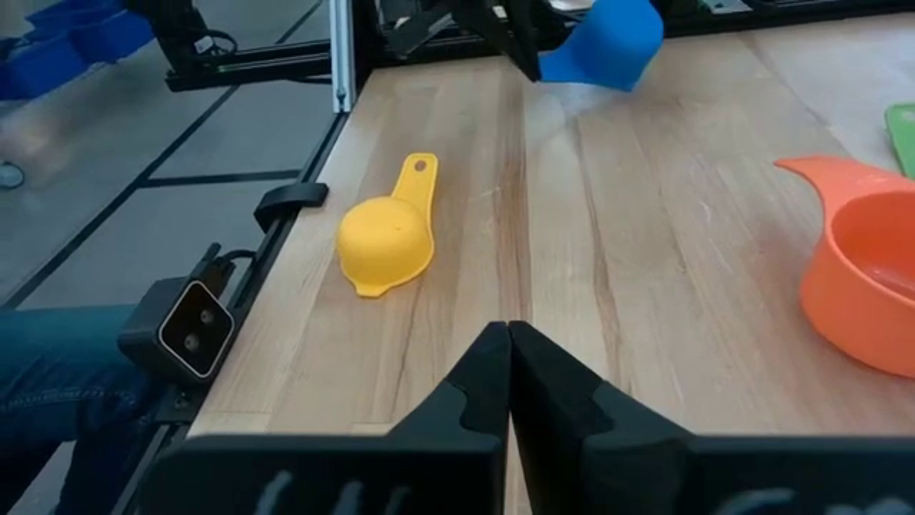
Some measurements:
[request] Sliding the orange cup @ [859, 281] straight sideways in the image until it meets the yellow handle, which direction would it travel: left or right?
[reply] left
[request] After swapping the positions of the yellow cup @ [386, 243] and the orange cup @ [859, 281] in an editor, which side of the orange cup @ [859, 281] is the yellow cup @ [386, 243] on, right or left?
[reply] right
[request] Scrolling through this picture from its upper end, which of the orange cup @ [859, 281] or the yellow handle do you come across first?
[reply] the yellow handle
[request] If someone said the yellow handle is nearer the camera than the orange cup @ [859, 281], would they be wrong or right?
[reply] wrong
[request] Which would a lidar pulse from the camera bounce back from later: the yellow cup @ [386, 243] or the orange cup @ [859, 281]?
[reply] the yellow cup
